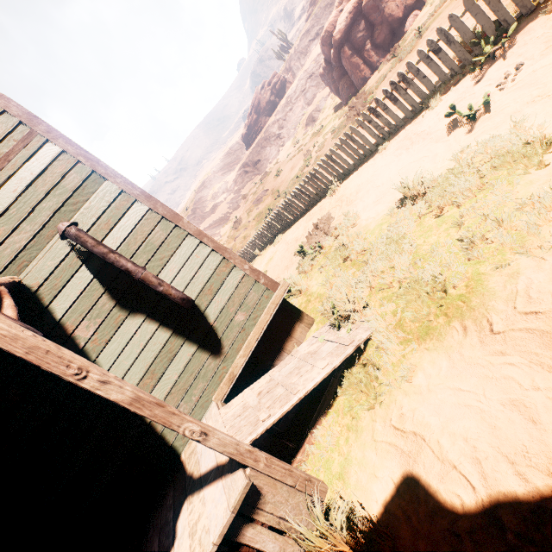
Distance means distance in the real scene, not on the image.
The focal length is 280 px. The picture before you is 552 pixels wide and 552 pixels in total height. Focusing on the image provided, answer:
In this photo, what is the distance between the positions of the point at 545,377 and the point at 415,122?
262 inches

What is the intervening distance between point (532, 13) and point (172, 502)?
30.4 ft

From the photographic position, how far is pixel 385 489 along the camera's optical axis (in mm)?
2232

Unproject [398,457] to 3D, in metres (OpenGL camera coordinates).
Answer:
(1.02, -1.52, -2.31)

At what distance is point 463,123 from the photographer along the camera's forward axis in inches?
182

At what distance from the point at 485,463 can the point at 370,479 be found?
3.11 ft

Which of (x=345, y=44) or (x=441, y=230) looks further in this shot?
(x=345, y=44)

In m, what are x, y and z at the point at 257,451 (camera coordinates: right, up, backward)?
(-0.17, -1.58, -2.48)

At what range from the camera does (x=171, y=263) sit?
4113 millimetres

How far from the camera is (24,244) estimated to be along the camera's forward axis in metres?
3.52

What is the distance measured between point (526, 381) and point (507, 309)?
0.63 meters

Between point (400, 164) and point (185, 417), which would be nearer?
point (185, 417)

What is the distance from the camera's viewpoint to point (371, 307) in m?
3.71

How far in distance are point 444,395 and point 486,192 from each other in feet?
7.89

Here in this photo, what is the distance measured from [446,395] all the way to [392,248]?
2126 mm

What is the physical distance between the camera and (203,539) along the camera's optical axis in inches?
90.8

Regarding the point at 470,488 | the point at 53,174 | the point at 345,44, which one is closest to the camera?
the point at 470,488

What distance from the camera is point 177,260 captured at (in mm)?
4141

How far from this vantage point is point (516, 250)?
2.48 metres

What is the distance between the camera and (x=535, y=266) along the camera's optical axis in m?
2.27

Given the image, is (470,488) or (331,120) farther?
(331,120)

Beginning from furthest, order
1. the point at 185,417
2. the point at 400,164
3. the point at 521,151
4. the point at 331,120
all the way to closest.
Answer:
1. the point at 331,120
2. the point at 400,164
3. the point at 521,151
4. the point at 185,417

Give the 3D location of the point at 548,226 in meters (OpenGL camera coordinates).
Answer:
(2.33, 0.42, -2.36)
